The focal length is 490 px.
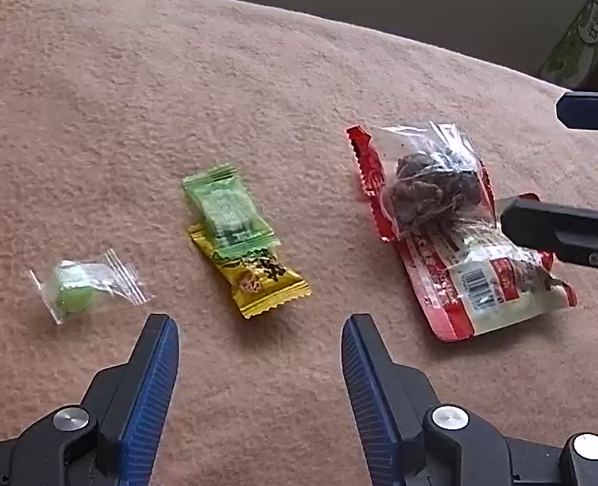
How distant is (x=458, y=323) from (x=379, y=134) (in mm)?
92

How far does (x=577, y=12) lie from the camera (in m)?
0.811

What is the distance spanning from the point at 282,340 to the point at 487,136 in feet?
0.682

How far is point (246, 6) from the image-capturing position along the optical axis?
0.944 feet

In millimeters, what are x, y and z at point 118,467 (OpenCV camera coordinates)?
(-29, 38, 71)

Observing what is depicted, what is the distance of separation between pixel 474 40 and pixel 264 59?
758mm

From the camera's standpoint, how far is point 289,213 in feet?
0.684

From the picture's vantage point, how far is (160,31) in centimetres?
24.5

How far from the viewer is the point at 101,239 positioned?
0.171 meters

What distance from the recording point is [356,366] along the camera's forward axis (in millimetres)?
104

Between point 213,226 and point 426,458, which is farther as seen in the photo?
point 213,226

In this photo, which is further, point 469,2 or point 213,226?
point 469,2

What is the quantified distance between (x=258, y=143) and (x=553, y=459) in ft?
0.610

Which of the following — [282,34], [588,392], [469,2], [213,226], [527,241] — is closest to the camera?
[527,241]

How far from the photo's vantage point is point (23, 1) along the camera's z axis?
0.732ft

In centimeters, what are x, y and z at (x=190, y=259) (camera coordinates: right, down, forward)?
(-4.1, 0.7, 18.0)

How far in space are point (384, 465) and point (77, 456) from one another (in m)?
0.053

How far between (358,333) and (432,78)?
25.7cm

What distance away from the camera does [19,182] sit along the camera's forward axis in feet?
0.555

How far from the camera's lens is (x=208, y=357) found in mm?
162

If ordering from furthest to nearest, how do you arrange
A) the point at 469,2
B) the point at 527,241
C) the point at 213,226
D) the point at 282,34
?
the point at 469,2 → the point at 282,34 → the point at 213,226 → the point at 527,241

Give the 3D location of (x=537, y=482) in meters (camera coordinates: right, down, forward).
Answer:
(0.041, 0.042, 0.069)

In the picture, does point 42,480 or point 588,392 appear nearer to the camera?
point 42,480
